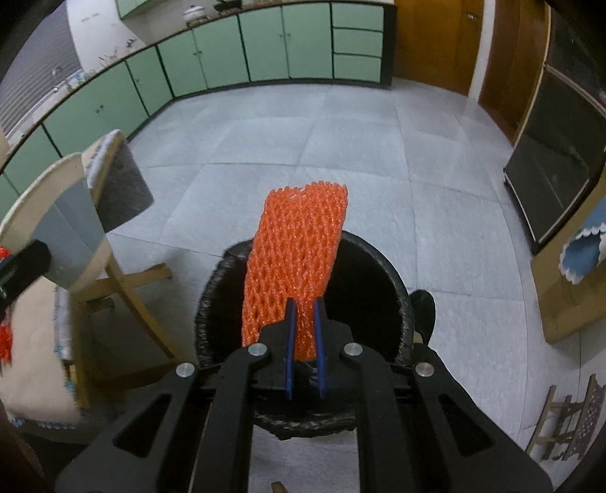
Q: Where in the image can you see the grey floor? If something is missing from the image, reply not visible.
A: column 341, row 144
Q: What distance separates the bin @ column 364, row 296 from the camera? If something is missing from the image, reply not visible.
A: Approximately 0.414m.
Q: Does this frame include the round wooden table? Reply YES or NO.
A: NO
